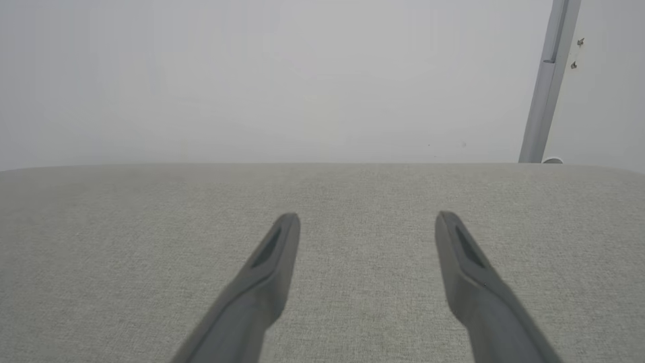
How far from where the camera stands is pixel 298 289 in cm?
27.3

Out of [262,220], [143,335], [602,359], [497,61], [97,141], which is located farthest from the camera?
[97,141]

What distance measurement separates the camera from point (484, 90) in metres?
0.55

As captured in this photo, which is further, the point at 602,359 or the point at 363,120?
the point at 363,120

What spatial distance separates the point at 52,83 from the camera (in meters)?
0.65

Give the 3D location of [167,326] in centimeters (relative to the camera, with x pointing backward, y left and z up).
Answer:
(-26.9, 11.5, -10.9)

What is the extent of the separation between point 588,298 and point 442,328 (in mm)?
115

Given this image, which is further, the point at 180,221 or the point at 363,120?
the point at 363,120

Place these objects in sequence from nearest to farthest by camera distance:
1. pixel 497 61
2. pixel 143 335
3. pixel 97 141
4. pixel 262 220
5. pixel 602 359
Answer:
1. pixel 602 359
2. pixel 143 335
3. pixel 262 220
4. pixel 497 61
5. pixel 97 141

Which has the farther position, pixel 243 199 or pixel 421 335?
pixel 243 199

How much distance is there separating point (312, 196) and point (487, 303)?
31.7cm

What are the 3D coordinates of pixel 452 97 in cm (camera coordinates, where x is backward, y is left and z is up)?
(-56.2, -22.8, 14.7)

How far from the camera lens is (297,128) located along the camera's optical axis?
2.075 feet

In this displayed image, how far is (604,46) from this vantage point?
529 mm

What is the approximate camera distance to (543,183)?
0.36 m

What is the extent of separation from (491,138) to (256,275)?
60.7 cm

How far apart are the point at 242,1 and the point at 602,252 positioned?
1.882ft

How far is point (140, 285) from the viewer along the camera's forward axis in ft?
1.00

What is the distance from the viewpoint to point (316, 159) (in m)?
0.66

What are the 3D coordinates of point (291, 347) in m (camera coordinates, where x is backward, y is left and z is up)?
(-0.239, 0.020, -0.113)

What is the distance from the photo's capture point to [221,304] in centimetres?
8.0

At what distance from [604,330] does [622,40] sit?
58.3 cm

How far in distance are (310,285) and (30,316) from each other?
231mm
